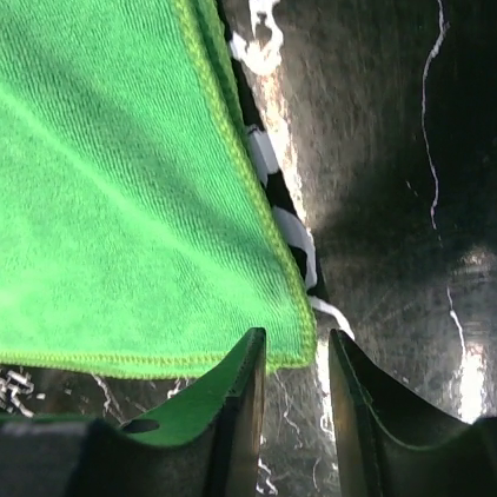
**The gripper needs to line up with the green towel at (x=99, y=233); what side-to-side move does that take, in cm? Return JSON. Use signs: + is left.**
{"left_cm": 7.7}

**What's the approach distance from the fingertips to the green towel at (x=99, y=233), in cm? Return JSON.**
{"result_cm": 4.9}

